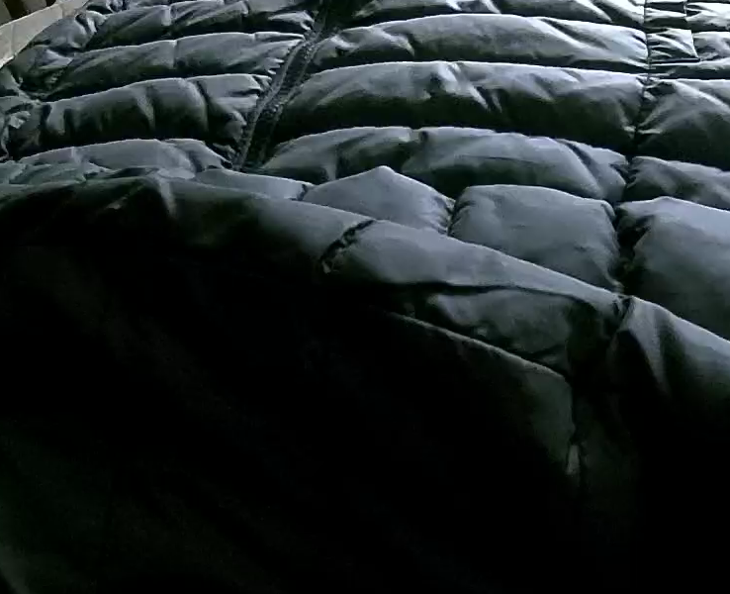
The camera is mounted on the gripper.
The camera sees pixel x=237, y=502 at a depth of 0.102 metres.
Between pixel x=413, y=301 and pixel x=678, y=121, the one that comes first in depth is pixel x=413, y=301.
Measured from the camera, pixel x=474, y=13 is 0.234 metres away.
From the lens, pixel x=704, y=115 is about 0.170 metres away.
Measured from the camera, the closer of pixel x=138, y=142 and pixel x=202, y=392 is pixel x=202, y=392.
